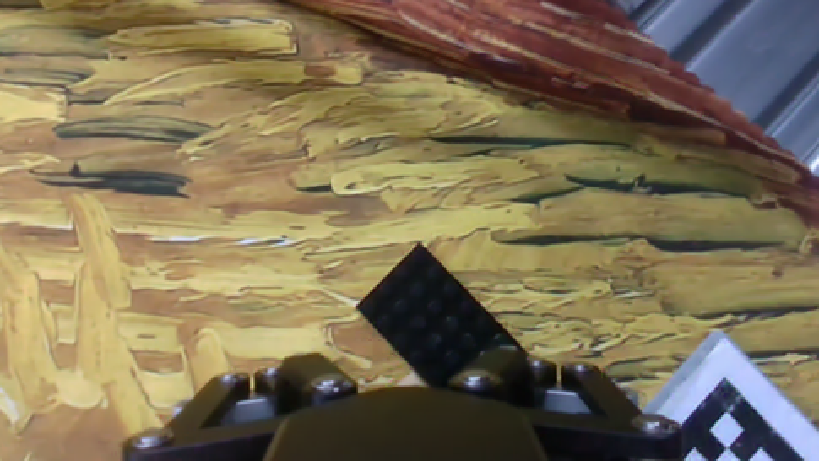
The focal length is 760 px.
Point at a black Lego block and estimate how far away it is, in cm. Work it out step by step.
Location: (421, 309)
Edges: (405, 358), (470, 295)
Apparent size = sqrt((470 - 405)^2 + (358 - 295)^2) = 91 px
Real size ≈ 3.1 cm
Distance from the camera = focal length * real size / apparent size = 760 * 3.1 / 91 = 25.9 cm
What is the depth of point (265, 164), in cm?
26.8
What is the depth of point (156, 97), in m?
0.271
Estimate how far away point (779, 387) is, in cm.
26.5
